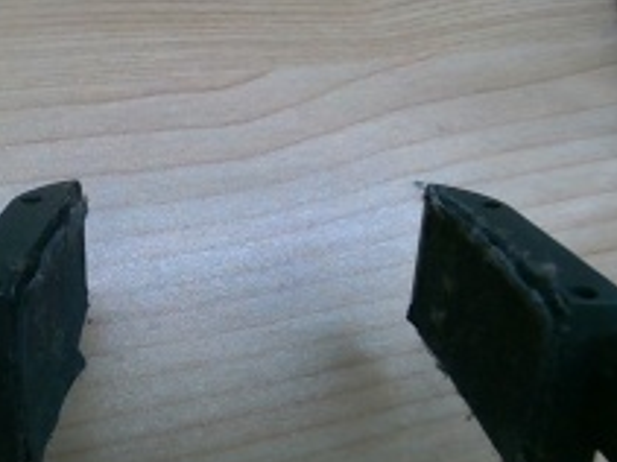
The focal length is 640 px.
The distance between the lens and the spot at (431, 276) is 3.9 inches.
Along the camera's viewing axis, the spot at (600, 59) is 6.7 inches out.
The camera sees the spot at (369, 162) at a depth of 5.5 inches.
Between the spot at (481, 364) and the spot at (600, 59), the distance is 4.5 inches.
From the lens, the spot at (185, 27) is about 5.7 inches away.
